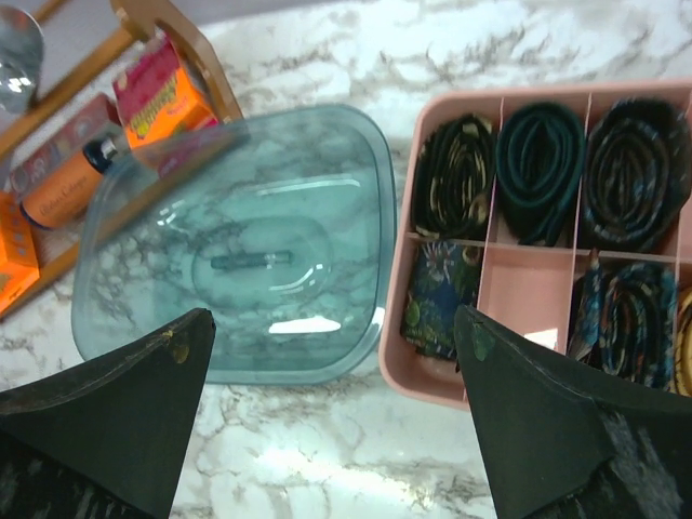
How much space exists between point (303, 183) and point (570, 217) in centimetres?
27.4

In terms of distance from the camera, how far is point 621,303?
270 millimetres

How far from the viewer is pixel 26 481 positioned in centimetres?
6.4

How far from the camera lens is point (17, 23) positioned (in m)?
0.360

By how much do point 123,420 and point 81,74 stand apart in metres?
0.438

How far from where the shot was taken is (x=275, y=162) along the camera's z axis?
492 millimetres

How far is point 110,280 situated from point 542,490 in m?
0.590

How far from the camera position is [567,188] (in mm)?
295

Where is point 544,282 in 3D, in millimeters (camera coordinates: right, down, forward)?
(160, 17, 346)

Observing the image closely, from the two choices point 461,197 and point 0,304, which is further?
point 0,304

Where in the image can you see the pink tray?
(433,383)

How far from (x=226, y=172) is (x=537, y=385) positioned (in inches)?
19.33

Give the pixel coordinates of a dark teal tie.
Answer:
[541, 174]

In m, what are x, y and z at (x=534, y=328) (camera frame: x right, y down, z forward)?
(0.151, 0.054, 0.344)

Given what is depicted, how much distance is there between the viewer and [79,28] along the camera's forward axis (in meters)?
0.412

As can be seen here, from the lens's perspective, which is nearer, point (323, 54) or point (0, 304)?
point (323, 54)

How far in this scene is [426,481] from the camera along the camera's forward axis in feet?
1.177

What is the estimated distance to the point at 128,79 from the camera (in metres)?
0.532

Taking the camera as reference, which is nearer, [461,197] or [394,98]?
[461,197]
